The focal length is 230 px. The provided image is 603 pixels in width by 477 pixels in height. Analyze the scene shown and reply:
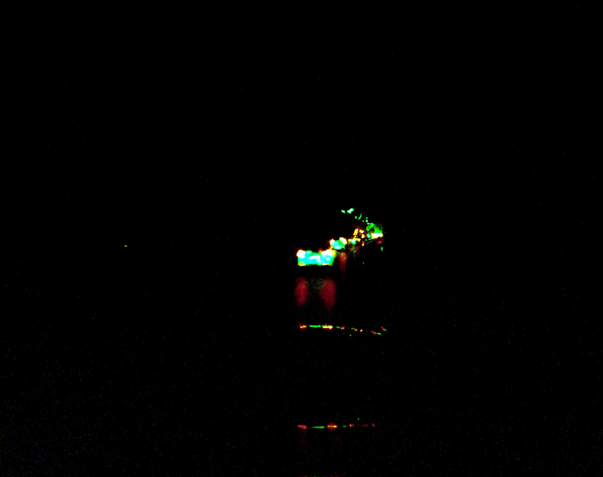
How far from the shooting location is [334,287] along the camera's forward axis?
705 centimetres

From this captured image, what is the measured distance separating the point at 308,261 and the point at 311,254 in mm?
320

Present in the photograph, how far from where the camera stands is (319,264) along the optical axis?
32.0ft

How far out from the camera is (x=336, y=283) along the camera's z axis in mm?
7658

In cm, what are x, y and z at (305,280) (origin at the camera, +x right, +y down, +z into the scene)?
(-1, 155, 819)

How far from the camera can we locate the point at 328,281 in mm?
8055

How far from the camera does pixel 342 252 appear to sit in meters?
24.8

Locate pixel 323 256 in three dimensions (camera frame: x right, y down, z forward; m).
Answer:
(0.76, 0.81, 9.84)

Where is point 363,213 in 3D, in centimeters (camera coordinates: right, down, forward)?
(1519, -600, 5932)

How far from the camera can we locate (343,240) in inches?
991

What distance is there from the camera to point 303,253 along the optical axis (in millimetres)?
9908

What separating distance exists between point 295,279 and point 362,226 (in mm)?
53576

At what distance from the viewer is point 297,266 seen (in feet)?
32.5

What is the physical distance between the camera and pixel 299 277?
9.44 metres
